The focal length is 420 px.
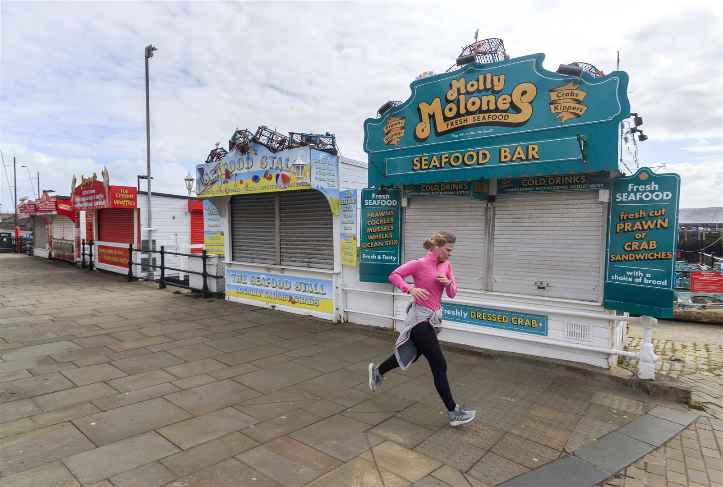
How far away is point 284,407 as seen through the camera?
14.6ft

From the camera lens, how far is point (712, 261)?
82.2 feet

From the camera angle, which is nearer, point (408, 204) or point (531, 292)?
point (531, 292)

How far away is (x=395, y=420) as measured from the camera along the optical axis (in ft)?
13.7

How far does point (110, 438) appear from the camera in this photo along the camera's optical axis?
377 cm

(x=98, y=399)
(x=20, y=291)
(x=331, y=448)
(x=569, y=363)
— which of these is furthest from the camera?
(x=20, y=291)

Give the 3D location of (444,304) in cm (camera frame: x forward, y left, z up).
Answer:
(667, -132, -96)

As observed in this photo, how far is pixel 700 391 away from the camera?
4.97 meters

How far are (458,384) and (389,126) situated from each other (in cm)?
410

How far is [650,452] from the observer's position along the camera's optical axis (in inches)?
142

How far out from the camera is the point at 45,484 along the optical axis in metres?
3.06

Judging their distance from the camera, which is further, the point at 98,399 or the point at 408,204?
the point at 408,204

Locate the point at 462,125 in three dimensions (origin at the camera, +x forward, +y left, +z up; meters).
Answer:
(6.01, -1.44, 1.68)

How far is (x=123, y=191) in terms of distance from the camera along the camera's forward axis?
611 inches

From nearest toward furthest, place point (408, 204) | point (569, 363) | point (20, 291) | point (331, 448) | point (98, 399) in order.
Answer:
1. point (331, 448)
2. point (98, 399)
3. point (569, 363)
4. point (408, 204)
5. point (20, 291)

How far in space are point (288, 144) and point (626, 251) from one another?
604 centimetres

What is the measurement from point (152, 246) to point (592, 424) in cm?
1628

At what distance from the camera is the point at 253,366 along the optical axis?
5762 millimetres

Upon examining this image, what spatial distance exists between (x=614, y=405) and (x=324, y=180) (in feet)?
18.1

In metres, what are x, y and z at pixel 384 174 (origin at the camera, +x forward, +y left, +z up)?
(6.89, -0.38, 1.12)

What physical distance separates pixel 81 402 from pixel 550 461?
4.68 metres

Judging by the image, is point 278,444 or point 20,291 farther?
point 20,291

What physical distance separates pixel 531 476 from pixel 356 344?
3.85 metres
